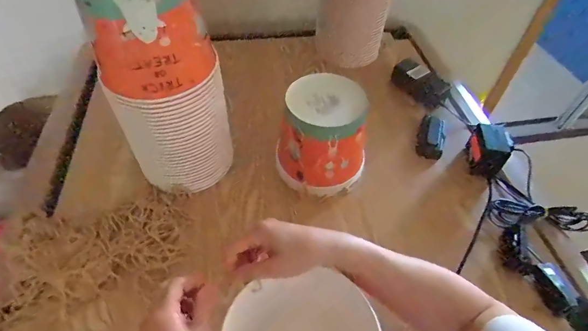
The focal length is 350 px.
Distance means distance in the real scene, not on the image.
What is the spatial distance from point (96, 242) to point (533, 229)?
69.4cm

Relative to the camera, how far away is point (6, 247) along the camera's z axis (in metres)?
0.51

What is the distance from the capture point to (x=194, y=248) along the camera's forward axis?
1.772ft

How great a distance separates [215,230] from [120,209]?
0.506 feet

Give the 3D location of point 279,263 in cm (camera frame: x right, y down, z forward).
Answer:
(-1.6, 10.7, 38.3)

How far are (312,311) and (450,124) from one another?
493 millimetres

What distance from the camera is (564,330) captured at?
0.50m

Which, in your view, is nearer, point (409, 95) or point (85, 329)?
point (85, 329)

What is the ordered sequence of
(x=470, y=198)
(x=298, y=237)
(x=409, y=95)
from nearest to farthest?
(x=298, y=237), (x=470, y=198), (x=409, y=95)

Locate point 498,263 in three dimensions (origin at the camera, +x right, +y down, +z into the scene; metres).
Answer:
(0.327, 0.157, 0.553)

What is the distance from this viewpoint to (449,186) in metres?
0.65

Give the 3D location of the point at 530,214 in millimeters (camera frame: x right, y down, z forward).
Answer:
(406, 84, 590)

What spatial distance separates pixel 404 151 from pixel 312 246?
401 millimetres

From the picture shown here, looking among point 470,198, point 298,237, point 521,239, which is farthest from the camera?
point 470,198

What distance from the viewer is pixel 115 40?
15.70 inches

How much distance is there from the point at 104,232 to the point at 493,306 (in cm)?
54.0

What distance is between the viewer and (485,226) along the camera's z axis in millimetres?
588

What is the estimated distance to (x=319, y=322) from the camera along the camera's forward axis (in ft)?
1.51

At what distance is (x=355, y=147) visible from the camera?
1.868 ft

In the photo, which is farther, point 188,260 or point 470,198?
point 470,198

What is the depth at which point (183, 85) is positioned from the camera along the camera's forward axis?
0.45 m

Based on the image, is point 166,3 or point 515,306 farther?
point 515,306

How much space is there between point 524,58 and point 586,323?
895 mm
